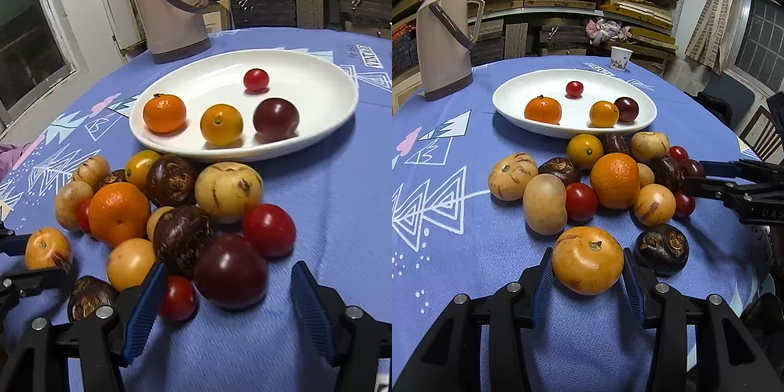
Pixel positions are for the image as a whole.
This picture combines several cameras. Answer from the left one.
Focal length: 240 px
Between the white oval plate @ x=341, y=115 and the dark purple plum @ x=231, y=271, the distance is 16.6 cm.
To fit around the dark purple plum @ x=231, y=271, the fingers should spread 4.0 cm.
The white oval plate @ x=341, y=115 sits 18.3 cm from the camera.
